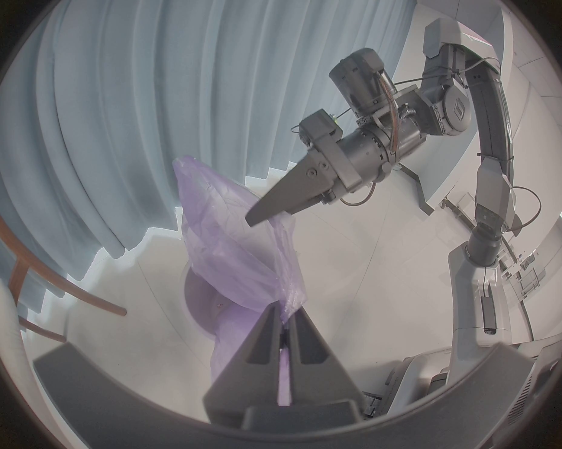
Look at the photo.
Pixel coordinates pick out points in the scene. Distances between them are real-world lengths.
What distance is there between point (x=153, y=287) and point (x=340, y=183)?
614 mm
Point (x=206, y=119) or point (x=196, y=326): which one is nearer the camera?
point (x=196, y=326)
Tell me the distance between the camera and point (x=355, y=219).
874 mm
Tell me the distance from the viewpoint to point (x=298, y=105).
679 mm
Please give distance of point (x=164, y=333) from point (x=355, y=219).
1019 mm
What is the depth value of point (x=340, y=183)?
112 mm
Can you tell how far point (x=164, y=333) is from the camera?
343 mm
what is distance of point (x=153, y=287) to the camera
416 mm
